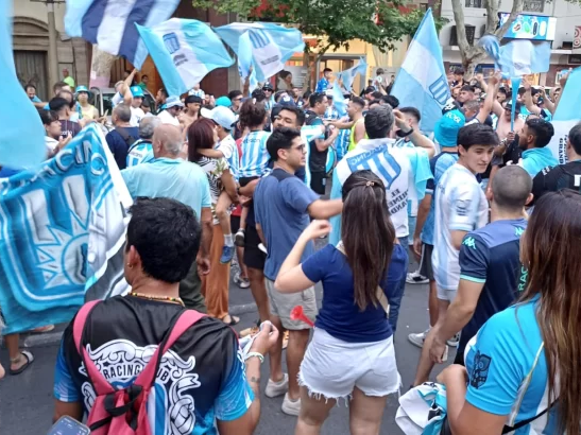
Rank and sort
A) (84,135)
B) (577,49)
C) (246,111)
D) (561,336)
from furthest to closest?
1. (577,49)
2. (246,111)
3. (84,135)
4. (561,336)

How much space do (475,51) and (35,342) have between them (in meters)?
18.1

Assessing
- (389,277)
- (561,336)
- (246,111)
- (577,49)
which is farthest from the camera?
(577,49)

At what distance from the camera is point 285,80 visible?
58.5 feet

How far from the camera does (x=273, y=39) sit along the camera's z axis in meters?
9.19

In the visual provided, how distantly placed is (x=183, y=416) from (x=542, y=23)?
37.1 metres

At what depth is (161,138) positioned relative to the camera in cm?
387

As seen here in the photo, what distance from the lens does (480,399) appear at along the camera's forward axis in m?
1.65

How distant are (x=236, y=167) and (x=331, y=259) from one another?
9.41 feet

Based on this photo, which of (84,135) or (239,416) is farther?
(84,135)

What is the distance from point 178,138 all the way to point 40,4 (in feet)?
59.1

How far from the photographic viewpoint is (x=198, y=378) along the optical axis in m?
1.65

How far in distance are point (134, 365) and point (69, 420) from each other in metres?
0.27

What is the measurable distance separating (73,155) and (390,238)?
83.6 inches

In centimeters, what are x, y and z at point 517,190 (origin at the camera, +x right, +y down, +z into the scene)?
(111, -13, 284)

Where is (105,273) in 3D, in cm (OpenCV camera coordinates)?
(-108, 33, 328)

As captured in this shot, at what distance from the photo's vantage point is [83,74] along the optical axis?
20.0 metres

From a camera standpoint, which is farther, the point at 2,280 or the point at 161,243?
the point at 2,280

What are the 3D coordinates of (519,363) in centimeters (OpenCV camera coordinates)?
(63, 40, 159)

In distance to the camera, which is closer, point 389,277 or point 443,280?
point 389,277

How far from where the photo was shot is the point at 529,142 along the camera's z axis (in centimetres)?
497

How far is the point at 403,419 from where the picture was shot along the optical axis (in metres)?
2.23

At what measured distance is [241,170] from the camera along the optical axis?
17.7 ft
